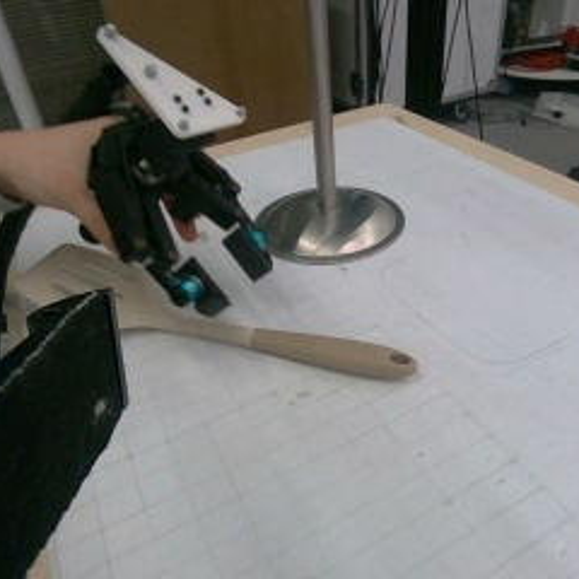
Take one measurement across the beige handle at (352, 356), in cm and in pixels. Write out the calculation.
True size ≈ 11.6 cm
Endpoints: (252, 336), (415, 369)
Size in pixels = √((415 − 252)² + (369 − 336)²) = 166 px
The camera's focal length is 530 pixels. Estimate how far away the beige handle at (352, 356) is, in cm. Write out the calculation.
Depth = focal length × true size ÷ size in pixels = 530 × 11.6 ÷ 166 = 37.0 cm
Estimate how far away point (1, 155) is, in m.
0.344
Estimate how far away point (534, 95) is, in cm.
294.4
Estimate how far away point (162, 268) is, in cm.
33.5
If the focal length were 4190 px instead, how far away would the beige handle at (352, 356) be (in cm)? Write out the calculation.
Depth = focal length × true size ÷ size in pixels = 4190 × 11.6 ÷ 166 = 292.8 cm
